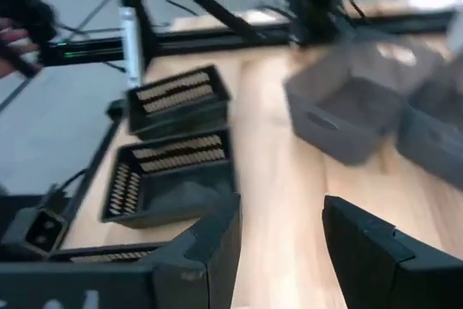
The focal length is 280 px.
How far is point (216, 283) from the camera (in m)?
0.070
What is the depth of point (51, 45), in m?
0.636
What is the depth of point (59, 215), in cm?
35.1
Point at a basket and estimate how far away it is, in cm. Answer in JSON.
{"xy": [177, 106], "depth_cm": 47.1}
